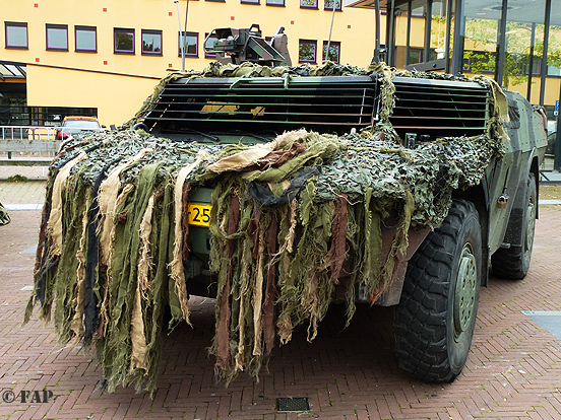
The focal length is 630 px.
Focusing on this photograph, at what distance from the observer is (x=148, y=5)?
3053 centimetres

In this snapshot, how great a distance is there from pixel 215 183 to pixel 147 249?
52 centimetres

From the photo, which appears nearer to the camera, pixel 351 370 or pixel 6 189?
pixel 351 370

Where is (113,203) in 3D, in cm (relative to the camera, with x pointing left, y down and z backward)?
(93, -4, -353)

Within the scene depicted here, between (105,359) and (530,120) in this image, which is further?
(530,120)

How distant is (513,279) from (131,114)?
937 inches

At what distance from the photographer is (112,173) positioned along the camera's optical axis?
11.8 feet

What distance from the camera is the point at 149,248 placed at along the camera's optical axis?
11.3 feet

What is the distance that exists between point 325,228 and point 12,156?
1853cm

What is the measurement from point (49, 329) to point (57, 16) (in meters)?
28.2

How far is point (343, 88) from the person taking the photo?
15.3 ft

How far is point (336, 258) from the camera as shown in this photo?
3.18 metres

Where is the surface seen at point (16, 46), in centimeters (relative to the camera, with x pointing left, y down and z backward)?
(1258, -783, -3022)

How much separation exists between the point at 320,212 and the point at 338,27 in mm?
29682

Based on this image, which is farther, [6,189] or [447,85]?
[6,189]

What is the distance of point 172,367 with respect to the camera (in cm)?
431

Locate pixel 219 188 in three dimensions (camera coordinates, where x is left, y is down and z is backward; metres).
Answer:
(0.32, -0.11, -3.32)

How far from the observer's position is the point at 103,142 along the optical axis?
14.0 ft

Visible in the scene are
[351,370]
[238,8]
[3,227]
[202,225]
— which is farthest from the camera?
[238,8]

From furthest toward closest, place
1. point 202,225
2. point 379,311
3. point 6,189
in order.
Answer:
point 6,189 > point 379,311 > point 202,225

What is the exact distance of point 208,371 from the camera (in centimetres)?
425

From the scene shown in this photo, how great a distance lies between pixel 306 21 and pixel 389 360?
29.0m

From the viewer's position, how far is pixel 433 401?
151 inches
